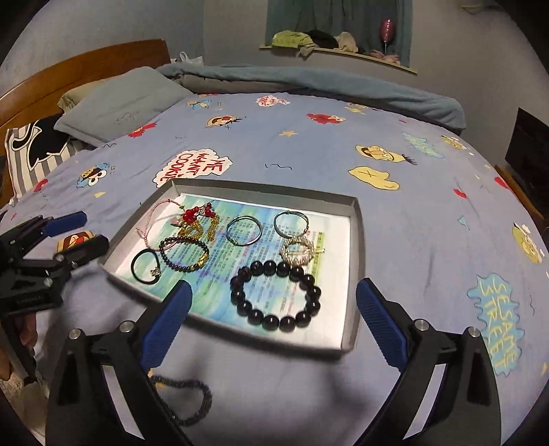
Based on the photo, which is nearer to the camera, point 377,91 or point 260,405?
point 260,405

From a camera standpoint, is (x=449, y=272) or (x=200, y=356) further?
(x=449, y=272)

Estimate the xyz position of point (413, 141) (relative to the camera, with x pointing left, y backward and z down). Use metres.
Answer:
(-0.457, -0.526, -0.267)

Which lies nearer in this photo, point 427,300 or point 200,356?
point 200,356

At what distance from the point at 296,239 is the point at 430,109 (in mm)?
1072

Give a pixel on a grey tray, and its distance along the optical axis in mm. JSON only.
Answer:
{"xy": [353, 274], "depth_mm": 201}

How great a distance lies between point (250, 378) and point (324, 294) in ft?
0.353

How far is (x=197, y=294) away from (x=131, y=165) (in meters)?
0.405

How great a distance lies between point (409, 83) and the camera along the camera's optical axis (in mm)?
1428

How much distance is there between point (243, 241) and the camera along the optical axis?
25.7 centimetres

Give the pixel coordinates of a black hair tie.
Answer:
(146, 268)

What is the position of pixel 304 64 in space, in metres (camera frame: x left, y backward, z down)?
(-0.332, -1.647, -1.599)

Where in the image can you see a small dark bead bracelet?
(185, 252)

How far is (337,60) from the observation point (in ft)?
5.046

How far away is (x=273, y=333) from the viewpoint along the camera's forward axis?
0.169 m

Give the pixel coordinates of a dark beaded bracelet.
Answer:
(192,401)

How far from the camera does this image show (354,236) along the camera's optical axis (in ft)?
0.767

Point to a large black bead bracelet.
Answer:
(275, 295)

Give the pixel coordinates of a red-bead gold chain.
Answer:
[199,223]

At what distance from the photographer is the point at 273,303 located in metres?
0.196

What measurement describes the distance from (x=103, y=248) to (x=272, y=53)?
7.562ft

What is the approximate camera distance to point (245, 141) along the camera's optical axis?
1.585 ft

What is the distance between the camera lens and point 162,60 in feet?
3.698
